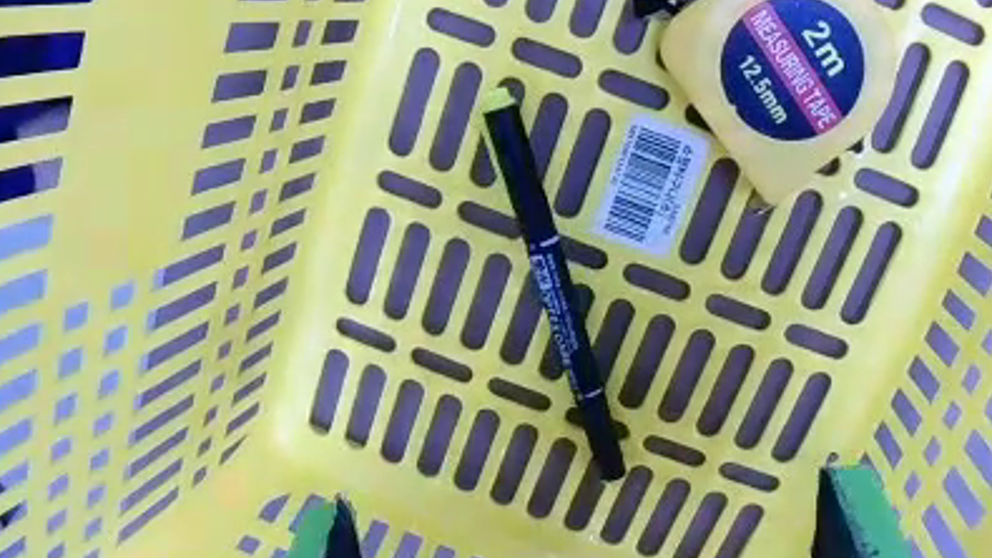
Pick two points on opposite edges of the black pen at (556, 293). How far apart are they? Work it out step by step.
True size: about 13.3 cm
Endpoints: (493, 90), (614, 479)
Apparent size = sqrt((614 - 493)^2 + (479 - 90)^2) = 407 px
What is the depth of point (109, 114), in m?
0.164
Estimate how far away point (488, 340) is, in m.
0.296
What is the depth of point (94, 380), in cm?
19.5
